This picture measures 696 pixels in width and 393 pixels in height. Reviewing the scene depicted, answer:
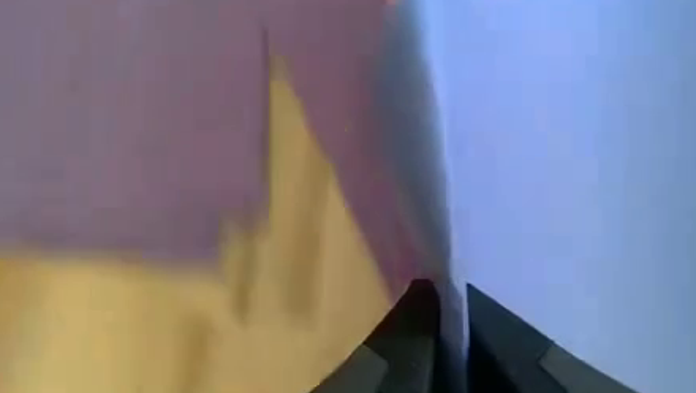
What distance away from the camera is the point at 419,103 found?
203 mm

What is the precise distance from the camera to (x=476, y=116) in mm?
200

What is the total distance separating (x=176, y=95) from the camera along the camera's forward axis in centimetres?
21.5

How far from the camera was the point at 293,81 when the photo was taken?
0.211 m

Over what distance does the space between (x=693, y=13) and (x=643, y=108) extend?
0.051m

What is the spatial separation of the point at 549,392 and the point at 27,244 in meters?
0.204

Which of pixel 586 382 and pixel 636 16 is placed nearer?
pixel 586 382

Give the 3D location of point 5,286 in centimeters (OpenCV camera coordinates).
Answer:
(-12.6, 3.3, 19.9)

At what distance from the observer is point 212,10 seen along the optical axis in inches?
8.93

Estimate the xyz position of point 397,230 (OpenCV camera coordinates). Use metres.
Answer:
(0.019, 0.013, 0.187)

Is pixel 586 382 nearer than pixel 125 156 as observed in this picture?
Yes

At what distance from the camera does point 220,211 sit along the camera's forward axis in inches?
7.79

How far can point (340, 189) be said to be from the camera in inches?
7.67

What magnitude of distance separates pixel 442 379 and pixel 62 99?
203 mm

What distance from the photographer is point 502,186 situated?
19.1 cm

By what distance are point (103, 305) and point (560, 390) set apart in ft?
0.577

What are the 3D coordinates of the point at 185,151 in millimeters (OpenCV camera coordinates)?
(-63, -17, 207)

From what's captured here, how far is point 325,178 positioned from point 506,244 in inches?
2.85

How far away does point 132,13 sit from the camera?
231 millimetres

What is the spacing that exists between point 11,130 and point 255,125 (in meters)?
0.099

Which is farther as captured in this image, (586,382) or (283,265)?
(283,265)
